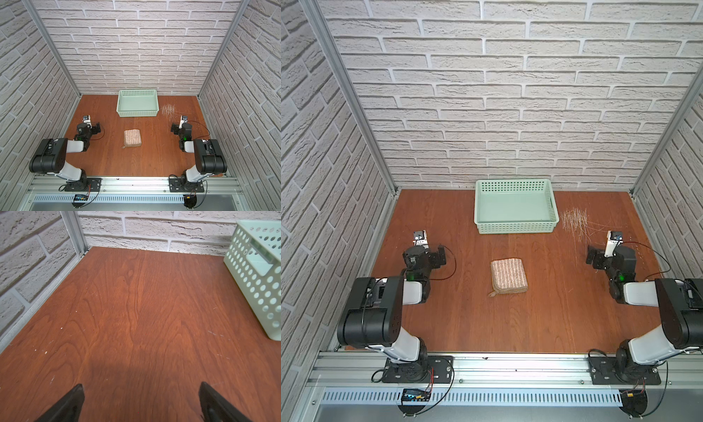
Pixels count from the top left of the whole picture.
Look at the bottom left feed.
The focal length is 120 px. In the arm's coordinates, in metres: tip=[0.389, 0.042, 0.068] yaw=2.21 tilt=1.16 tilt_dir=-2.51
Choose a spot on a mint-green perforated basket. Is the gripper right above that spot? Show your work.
Mint-green perforated basket: at (268, 287)
Spot straight below the gripper: (143, 397)
Error right in the image ≈ 0.198 m
Error up in the image ≈ 0.129 m
Image right, in the arm's axes = (cos(yaw), sin(yaw)) = (cos(2.21), sin(2.21)) = (-0.597, 0.803)
Image up, in the arm's axes = (-sin(yaw), cos(yaw)) = (-0.803, -0.597)
Move = error right * image right + error up * image up = 0.198 * (-0.597, 0.803) + 0.129 * (-0.803, -0.597) = (-0.222, 0.082) m
Target = tip + move = (0.389, 0.042) + (-0.222, 0.082) = (0.167, 0.124) m
Length of the move = sqrt((-0.222)^2 + 0.082^2) = 0.237 m
Lined up (within 0.02 m)? 0.237 >= 0.02, so no
